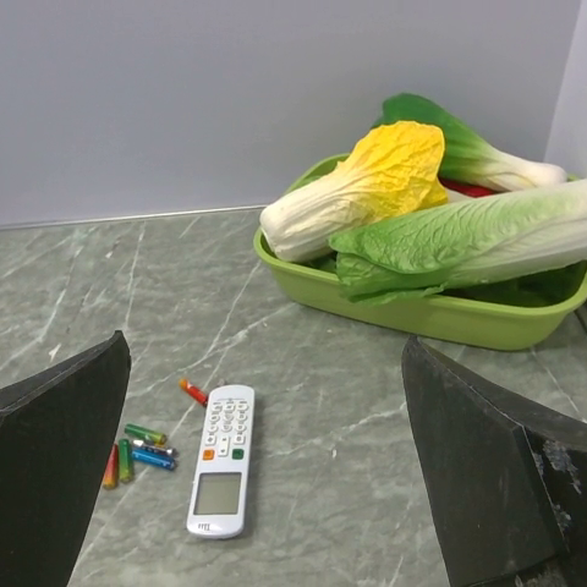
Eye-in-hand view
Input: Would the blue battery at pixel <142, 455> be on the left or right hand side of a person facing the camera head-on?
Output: right
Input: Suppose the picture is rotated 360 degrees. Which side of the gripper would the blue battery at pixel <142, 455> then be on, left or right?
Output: left
